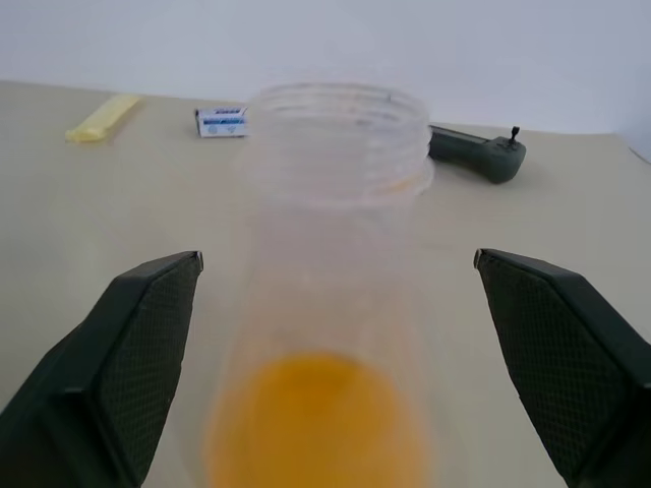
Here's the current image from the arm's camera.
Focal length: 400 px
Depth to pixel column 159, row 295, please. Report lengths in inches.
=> 3
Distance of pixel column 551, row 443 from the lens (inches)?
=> 3
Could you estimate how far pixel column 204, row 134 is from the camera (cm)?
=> 57
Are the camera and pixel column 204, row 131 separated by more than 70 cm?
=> nope
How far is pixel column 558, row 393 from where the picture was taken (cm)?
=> 7
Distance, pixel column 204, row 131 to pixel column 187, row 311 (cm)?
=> 53
